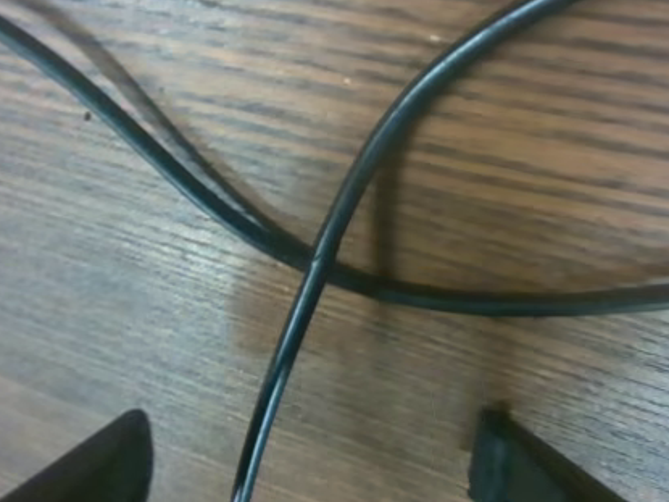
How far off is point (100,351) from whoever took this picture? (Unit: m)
Point (100,351) sits about 0.121m away.

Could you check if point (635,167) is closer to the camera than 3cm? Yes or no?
No.

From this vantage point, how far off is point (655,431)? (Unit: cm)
8.7cm or so.

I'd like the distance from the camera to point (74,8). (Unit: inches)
3.2in, roughly.

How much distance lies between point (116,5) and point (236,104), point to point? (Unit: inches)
~0.9in

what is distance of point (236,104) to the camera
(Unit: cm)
8.1cm, roughly.

